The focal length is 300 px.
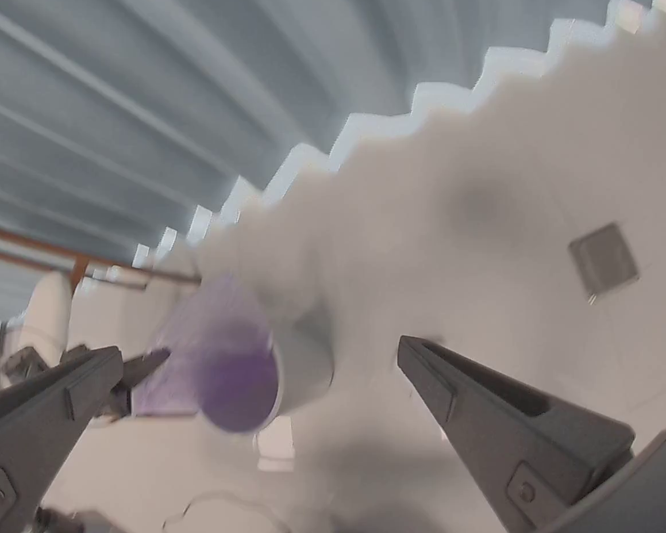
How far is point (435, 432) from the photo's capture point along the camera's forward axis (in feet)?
1.83

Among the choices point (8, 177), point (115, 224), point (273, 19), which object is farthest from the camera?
point (115, 224)

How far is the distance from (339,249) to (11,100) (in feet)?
2.65

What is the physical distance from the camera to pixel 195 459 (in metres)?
0.78

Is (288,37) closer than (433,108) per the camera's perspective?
Yes

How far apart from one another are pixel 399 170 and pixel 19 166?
963 mm

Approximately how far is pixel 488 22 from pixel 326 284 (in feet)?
2.25

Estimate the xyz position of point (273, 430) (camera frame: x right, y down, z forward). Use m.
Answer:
(-0.129, 0.409, 0.702)

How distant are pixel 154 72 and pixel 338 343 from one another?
0.69m

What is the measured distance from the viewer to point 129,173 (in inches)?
23.75

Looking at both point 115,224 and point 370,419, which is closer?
point 370,419

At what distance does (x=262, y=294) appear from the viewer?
0.80 metres

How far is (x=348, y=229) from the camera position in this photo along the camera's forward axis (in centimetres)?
71.7

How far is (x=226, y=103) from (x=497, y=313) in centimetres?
71.1

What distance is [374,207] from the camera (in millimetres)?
697

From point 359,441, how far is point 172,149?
32.58 inches

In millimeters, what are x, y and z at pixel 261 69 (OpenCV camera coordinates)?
(-122, -365, 469)

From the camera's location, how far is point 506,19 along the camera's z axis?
45.9 cm

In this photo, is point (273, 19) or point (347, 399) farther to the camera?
point (347, 399)

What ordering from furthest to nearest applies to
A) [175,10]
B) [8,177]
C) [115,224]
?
[115,224], [8,177], [175,10]

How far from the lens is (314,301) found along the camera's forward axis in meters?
0.72

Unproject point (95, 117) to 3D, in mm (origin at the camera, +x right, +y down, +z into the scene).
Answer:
(-519, -315, 467)

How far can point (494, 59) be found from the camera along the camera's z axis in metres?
0.58
